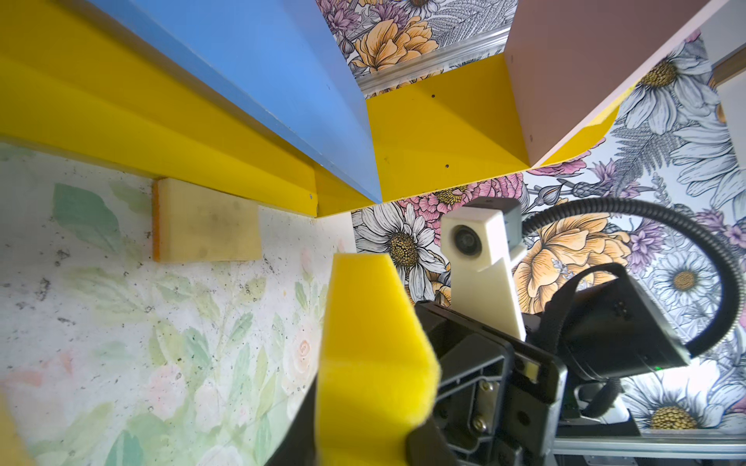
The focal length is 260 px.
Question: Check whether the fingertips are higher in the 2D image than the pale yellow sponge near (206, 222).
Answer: no

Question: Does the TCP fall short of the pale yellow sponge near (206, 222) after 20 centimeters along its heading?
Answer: no

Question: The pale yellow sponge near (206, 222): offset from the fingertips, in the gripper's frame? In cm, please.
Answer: 15.1 centimeters to the left, 2.5 centimeters down, 17.1 centimeters forward

